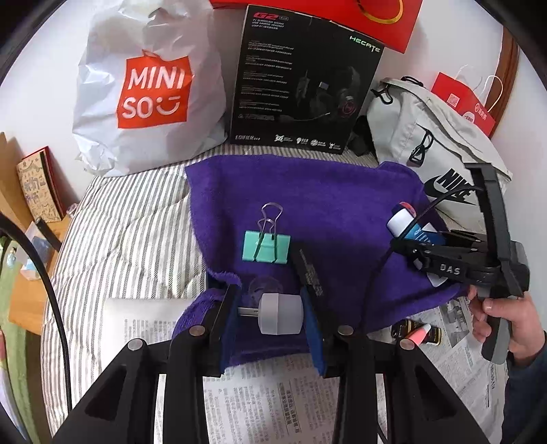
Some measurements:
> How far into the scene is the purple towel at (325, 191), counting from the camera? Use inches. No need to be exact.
about 11 inches
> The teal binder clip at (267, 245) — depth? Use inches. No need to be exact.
about 7 inches
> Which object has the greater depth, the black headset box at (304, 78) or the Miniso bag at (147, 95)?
the black headset box
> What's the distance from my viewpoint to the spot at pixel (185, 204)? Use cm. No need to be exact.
about 23 centimeters
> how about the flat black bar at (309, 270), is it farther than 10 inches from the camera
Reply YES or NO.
NO
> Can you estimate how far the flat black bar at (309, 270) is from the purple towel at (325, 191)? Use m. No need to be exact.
about 0.13 meters
